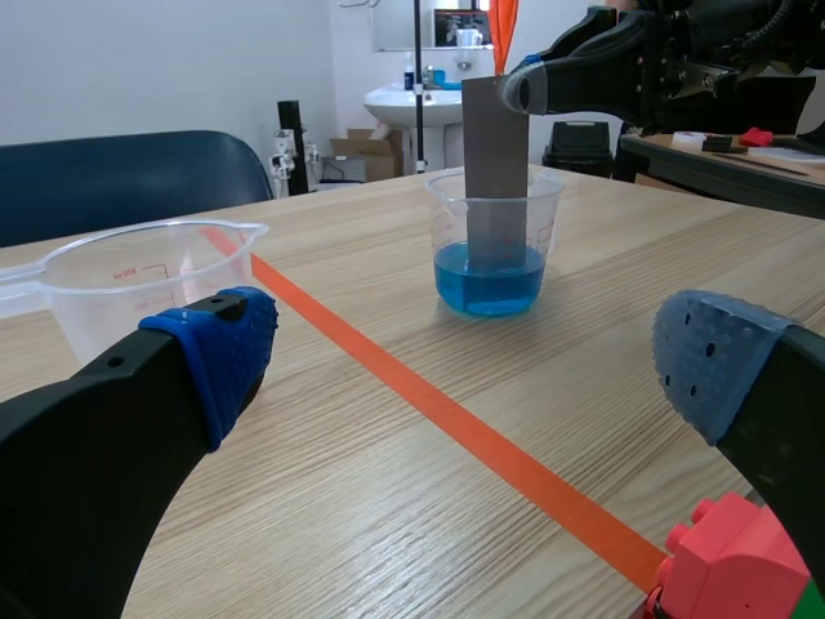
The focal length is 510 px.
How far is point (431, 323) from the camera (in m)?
0.361
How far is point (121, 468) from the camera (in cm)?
7.2
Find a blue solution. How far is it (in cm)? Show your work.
Pixel: (499, 290)
Edge pixels: (436, 276), (540, 284)
Apparent span = sqrt((540 - 436)^2 + (284 - 276)^2) = 104 px
Real span ≈ 7.4 cm
Depth = focal length * real span / apparent span = 510 * 7.4 / 104 = 36.3 cm
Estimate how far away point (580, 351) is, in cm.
32.3
